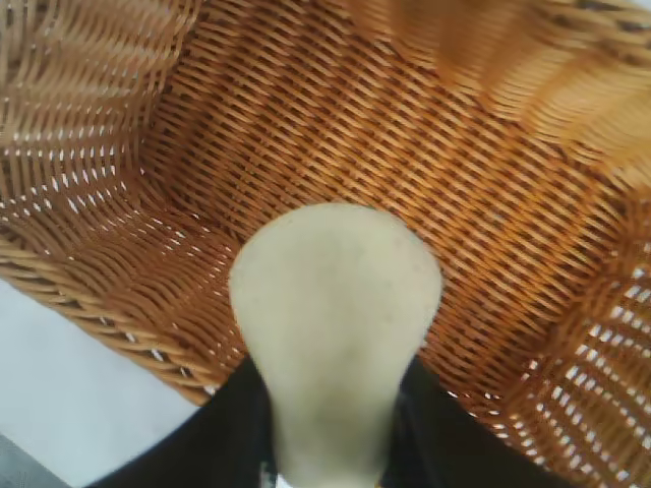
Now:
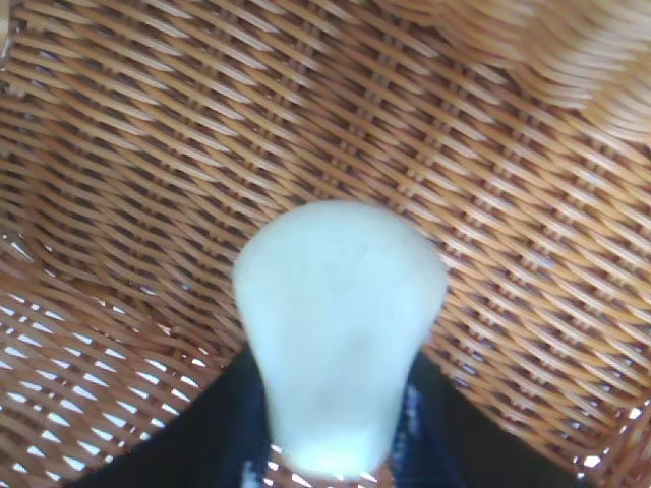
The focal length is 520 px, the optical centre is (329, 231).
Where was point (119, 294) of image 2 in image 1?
[221, 225]
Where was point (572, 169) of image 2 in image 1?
[512, 159]
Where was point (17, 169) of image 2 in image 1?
[168, 139]
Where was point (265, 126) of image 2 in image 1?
[328, 122]
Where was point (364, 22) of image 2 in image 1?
[393, 64]
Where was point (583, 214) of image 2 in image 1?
[519, 187]
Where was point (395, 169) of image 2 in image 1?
[405, 153]
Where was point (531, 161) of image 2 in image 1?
[488, 152]
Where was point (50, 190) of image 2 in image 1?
[187, 154]
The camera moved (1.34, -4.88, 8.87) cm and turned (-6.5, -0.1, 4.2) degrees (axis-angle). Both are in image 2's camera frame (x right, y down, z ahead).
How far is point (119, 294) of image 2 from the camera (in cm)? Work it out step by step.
In image 1: (221, 225)
Lens distortion: small
With the camera's turn undone = (221, 225) rotated by (6.5, 0.1, -4.2) degrees = (219, 174)
Parallax in y = 174 - 294 = -120 px
Pixels from centre = 174 - 231 = -57 px
Depth = (focal length * move down - pixels from centre * move ahead) / parallax = (520 * (-4.88) - (-57) * 8.87) / (-120) = (-2537.6 - (-505.59)) / (-120) = -2032.01 / (-120) = 16.9 cm
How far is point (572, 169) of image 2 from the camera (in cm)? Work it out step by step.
In image 1: (512, 159)
Lens distortion: small
With the camera's turn undone = (512, 159) rotated by (6.5, 0.1, -4.2) degrees = (509, 84)
Parallax in y = 84 - 169 = -85 px
Pixels from centre = 84 - 231 = -147 px
Depth = (focal length * move down - pixels from centre * move ahead) / parallax = (520 * (-4.88) - (-147) * 8.87) / (-85) = (-2537.6 - (-1303.89)) / (-85) = -1233.71 / (-85) = 14.5 cm
